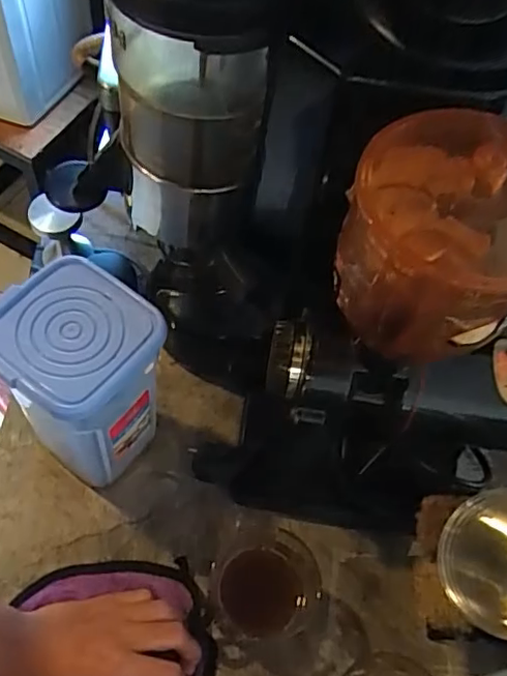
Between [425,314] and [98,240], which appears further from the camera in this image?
[98,240]

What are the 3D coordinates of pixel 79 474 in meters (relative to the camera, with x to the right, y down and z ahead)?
(-0.159, 0.125, 0.532)

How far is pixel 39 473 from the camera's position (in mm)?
535

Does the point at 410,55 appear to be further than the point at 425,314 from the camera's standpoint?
Yes

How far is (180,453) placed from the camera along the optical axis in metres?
0.559

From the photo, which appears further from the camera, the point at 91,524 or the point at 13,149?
the point at 13,149

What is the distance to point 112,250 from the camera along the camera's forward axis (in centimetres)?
68.4

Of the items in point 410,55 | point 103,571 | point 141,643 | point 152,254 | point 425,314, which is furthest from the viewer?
point 152,254

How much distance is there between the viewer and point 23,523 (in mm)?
512

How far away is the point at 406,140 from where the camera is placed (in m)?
0.310

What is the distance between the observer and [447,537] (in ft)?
1.349

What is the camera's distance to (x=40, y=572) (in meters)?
0.492

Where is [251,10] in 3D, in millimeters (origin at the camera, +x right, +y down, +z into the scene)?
(-2, -176, 344)

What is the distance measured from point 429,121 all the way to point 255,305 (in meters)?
0.221

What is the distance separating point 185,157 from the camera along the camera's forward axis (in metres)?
0.450

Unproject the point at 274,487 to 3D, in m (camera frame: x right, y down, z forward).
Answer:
(0.019, 0.134, 0.536)

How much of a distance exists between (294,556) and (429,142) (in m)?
0.322

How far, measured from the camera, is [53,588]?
0.483m

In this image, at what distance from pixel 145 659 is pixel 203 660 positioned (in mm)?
62

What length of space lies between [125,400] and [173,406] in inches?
6.89

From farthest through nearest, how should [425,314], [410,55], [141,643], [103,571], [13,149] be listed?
[13,149], [103,571], [141,643], [410,55], [425,314]

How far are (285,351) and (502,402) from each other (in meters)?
0.144

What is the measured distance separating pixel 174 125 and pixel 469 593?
36.7 cm
